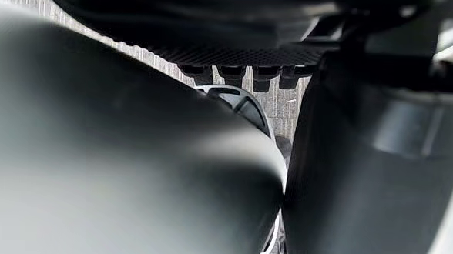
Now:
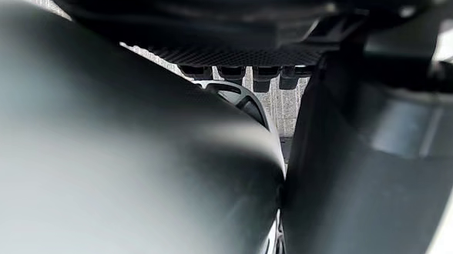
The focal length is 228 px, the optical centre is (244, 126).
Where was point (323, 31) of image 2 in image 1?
on the gripper
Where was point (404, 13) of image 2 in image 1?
on the gripper
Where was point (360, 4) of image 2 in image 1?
on the gripper
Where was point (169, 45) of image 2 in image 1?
on the gripper
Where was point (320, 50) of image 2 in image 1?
on the gripper
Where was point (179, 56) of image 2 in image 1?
on the gripper
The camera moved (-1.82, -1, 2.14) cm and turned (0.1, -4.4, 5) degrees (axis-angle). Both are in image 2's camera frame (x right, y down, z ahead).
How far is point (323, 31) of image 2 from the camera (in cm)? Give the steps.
In image 1: it moves with the camera, so can't triangulate
Depth by eye ≈ 5.6 cm
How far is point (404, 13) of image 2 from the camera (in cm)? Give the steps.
In image 1: it moves with the camera, so can't triangulate
Depth by eye ≈ 4.6 cm
